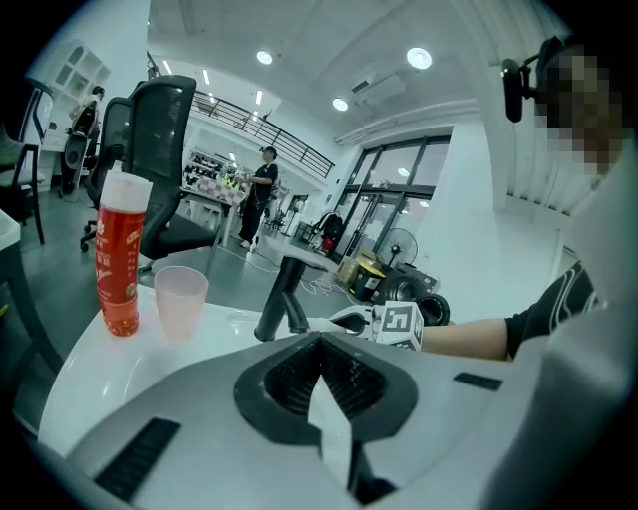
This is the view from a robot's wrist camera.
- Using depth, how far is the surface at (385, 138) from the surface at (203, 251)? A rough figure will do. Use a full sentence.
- The surface at (203, 251) lies at a distance from the surface at (385, 138) of about 5.5 metres.
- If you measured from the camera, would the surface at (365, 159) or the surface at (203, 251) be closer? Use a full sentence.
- When the surface at (365, 159) and the surface at (203, 251) are compared by distance to the camera, the closer is the surface at (203, 251).
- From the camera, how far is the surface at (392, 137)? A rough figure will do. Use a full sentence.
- From the lens, the surface at (392, 137) is about 3.6 metres away.
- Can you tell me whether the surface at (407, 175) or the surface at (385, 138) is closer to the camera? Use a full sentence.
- Of the surface at (385, 138) and the surface at (407, 175), the one nearer the lens is the surface at (407, 175).
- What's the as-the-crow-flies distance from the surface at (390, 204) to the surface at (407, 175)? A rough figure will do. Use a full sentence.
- The surface at (390, 204) and the surface at (407, 175) are 0.9 metres apart.
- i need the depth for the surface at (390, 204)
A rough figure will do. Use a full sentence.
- The picture puts the surface at (390, 204) at a depth of 3.5 metres.
